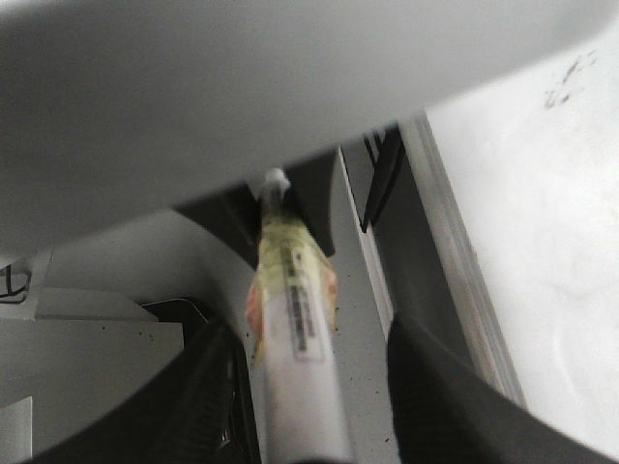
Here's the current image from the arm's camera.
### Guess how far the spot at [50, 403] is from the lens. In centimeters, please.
52.8 cm

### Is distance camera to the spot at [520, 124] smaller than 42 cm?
yes

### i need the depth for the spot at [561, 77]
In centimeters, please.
23.2 cm

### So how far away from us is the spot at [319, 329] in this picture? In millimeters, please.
100 mm

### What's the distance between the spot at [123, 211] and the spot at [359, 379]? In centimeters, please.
103.8 cm

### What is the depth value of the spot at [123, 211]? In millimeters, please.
64 mm

